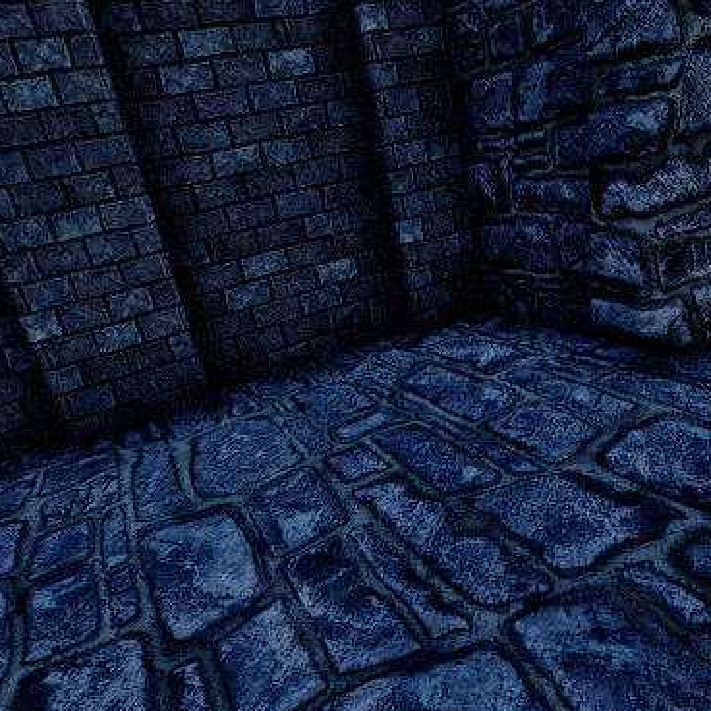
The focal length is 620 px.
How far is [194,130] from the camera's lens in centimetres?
445

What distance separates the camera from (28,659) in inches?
88.6

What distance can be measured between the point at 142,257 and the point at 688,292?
3.43 m

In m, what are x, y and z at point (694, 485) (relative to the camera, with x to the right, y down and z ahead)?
(1.35, 0.52, 2.36)

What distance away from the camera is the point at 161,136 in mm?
4380

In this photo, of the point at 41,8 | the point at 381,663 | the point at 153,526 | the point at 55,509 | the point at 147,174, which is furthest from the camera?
the point at 147,174

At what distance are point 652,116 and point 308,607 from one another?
2.86 m

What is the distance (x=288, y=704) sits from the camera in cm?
178

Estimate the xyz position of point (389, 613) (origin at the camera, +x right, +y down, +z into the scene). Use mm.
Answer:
(118, 887, 2053)

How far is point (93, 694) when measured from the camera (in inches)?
78.8

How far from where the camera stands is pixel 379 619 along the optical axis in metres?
2.04

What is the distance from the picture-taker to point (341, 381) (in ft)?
14.7

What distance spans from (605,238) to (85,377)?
3.44m

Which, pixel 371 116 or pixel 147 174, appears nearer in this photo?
pixel 147 174

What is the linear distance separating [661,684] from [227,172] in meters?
4.11

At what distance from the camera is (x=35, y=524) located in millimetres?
3309

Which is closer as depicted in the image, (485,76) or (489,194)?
(485,76)

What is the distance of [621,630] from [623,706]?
0.89ft

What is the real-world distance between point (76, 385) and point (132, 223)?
1.15 metres

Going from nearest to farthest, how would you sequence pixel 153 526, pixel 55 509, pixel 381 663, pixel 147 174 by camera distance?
pixel 381 663
pixel 153 526
pixel 55 509
pixel 147 174

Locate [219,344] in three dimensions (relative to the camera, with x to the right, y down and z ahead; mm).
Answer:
(-1023, -63, 4785)

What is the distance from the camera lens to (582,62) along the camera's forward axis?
145 inches

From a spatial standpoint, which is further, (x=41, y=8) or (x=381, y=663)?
(x=41, y=8)
